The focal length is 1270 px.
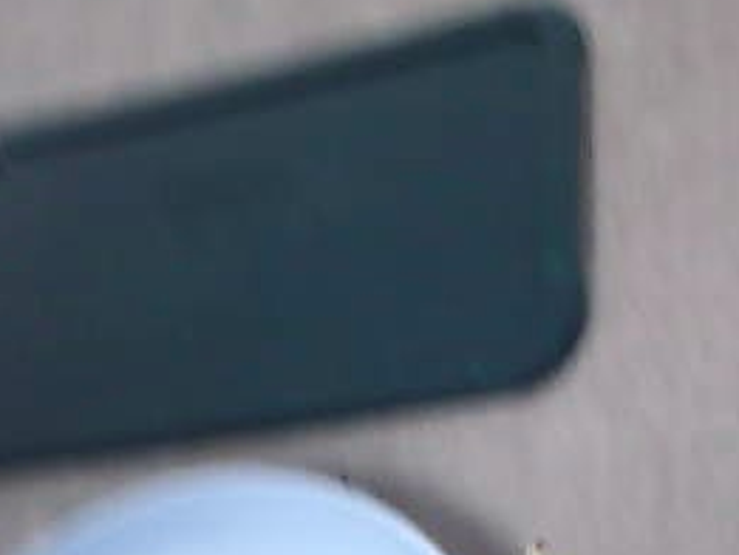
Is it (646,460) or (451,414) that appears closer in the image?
(646,460)

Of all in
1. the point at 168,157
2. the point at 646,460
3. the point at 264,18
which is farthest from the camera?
the point at 264,18

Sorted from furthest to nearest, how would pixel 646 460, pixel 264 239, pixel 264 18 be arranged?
1. pixel 264 18
2. pixel 264 239
3. pixel 646 460

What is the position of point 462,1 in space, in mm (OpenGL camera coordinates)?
(35, 103, -482)

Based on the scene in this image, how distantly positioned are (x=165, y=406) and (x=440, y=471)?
10.1cm

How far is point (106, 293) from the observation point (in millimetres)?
466

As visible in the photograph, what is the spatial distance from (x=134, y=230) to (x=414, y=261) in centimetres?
11.8

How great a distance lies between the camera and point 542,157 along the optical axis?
41.7 cm

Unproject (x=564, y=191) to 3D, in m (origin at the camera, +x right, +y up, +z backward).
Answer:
(0.062, 0.028, -0.404)

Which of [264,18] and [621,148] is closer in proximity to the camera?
[621,148]

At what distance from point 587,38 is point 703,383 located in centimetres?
14.7

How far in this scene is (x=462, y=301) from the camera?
0.40 metres

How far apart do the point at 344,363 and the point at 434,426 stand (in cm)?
3.8

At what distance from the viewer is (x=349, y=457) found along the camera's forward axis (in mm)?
393

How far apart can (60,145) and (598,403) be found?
0.26 metres

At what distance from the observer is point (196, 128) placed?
1.621 feet

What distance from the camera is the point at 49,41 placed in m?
0.58

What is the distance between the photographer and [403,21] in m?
0.49

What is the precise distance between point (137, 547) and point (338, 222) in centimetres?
12.5

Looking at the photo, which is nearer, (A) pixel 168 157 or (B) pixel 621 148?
(B) pixel 621 148

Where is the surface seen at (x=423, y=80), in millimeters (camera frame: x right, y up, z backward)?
(19, 70, -460)

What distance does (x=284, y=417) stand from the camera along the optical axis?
1.316 ft

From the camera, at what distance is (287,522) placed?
0.38 meters
